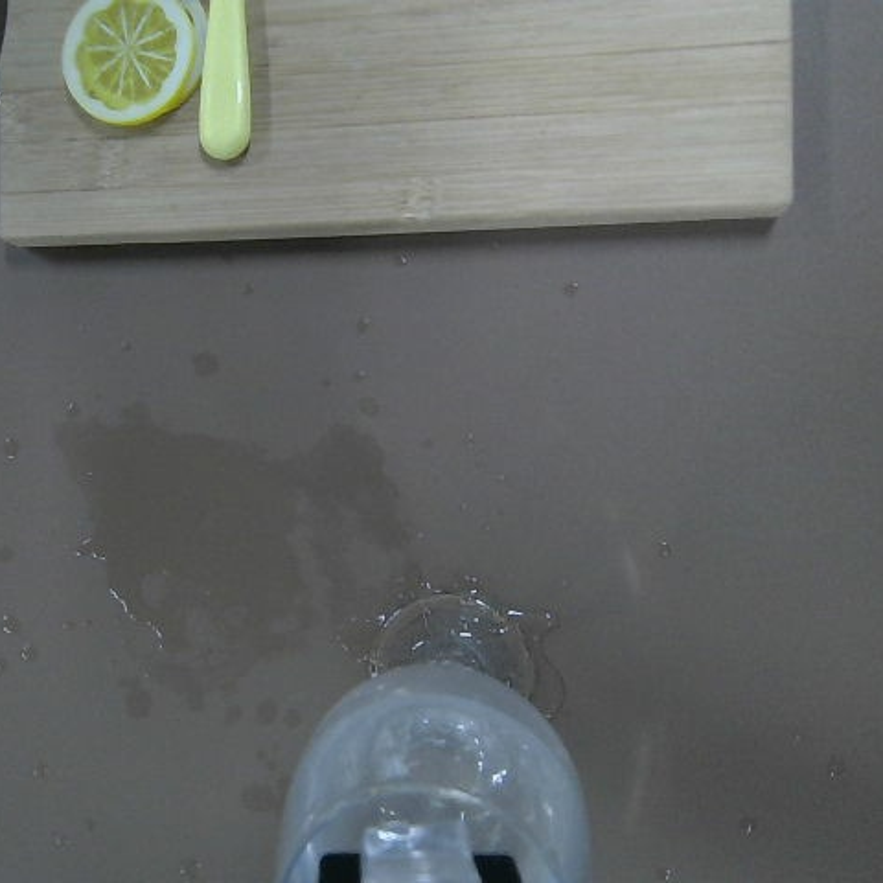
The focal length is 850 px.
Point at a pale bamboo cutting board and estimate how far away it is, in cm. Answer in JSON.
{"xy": [409, 114], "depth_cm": 35.0}
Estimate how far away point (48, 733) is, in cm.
39.2
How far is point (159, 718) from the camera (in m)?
0.383
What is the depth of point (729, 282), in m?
0.344
